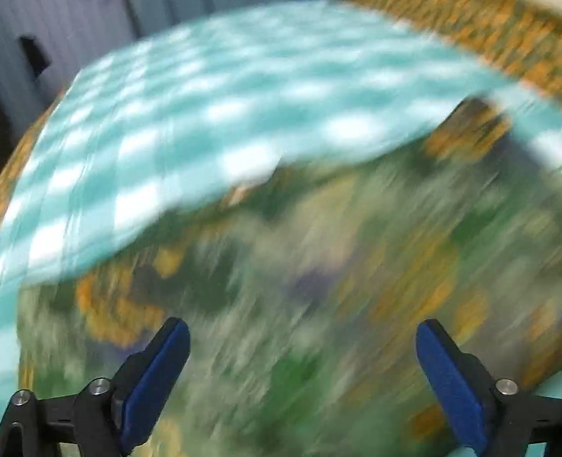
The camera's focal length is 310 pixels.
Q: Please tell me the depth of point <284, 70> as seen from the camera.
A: 25.8 inches
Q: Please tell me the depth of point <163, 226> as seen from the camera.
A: 12.9 inches
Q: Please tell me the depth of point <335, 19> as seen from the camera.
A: 38.5 inches
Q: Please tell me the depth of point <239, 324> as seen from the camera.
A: 9.1 inches
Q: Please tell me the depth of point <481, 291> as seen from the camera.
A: 8.1 inches
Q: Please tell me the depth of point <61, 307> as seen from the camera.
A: 10.4 inches
